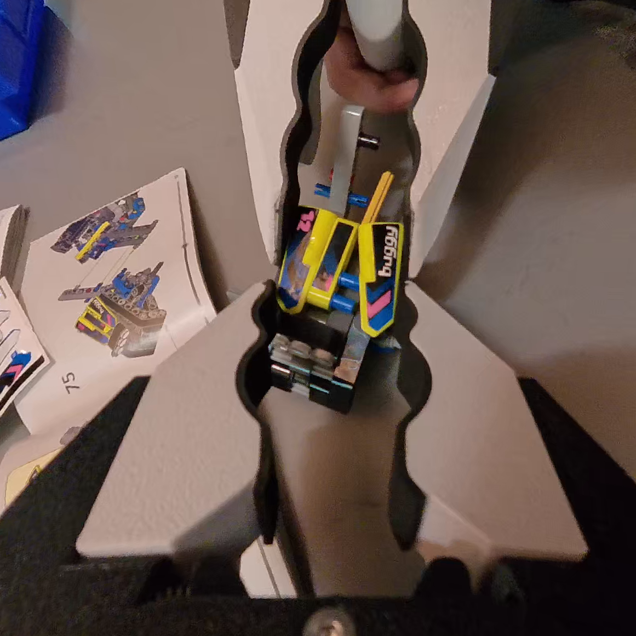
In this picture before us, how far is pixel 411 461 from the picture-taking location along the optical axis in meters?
0.07

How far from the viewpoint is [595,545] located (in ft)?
0.20

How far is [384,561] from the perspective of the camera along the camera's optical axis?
147 mm

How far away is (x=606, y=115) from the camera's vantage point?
0.20 m

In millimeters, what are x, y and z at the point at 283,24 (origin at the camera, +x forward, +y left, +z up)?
(144, 10, 93)

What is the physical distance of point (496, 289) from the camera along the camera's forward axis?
0.18 meters

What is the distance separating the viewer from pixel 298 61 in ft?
0.47

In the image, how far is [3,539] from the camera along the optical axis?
0.06m

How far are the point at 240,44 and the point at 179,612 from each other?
0.16m

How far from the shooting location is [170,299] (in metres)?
0.21

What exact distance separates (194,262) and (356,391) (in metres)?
0.10

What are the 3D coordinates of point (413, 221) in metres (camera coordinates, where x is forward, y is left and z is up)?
(0.139, -0.031, 0.030)

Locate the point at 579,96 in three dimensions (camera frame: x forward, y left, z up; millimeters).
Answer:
(214, -128, 107)

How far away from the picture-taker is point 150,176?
0.28 metres
